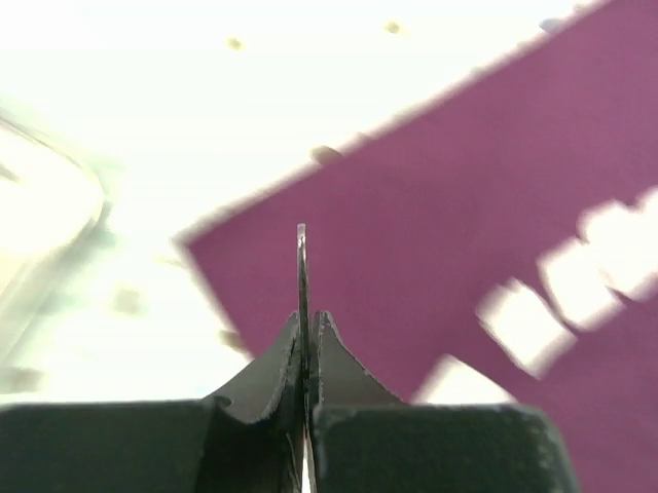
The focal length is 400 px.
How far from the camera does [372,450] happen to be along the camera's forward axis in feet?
0.102

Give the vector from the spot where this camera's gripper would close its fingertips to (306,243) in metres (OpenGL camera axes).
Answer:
(-0.012, 0.029, -0.136)

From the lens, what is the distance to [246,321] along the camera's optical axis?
0.281 meters

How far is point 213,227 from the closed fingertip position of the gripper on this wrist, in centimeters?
14.9

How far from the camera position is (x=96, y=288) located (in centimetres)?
25.8

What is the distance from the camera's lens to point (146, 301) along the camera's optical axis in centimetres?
26.6

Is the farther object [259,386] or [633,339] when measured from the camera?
[633,339]

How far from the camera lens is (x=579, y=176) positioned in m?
0.333

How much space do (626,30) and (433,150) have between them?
0.203 metres

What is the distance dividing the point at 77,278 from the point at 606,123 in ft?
1.383

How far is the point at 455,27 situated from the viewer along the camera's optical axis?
0.980 feet

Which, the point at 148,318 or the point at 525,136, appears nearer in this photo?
the point at 148,318

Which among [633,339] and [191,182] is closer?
[191,182]

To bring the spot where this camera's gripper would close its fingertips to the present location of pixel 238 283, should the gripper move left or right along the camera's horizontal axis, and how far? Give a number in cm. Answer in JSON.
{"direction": "left", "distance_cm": 5.9}

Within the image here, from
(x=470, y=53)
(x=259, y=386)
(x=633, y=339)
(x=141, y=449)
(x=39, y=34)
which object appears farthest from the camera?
(x=633, y=339)

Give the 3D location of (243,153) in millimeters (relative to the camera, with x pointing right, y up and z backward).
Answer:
(-63, 65, -272)

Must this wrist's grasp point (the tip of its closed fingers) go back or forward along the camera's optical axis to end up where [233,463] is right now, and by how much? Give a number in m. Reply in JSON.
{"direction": "back", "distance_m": 0.107}

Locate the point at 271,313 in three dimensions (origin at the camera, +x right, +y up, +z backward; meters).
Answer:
(-0.045, -0.045, -0.284)

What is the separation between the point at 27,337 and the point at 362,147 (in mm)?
254

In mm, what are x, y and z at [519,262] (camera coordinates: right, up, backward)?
(151, -10, -327)

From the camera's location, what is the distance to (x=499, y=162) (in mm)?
314

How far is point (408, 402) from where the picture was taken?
0.315m

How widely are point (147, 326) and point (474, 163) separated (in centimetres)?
26.5

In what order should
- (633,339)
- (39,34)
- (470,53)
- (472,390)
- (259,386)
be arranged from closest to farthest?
(259,386) → (39,34) → (470,53) → (472,390) → (633,339)

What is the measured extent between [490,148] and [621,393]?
262 mm

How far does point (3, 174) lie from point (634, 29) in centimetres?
48.1

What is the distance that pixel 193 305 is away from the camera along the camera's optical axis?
10.78 inches
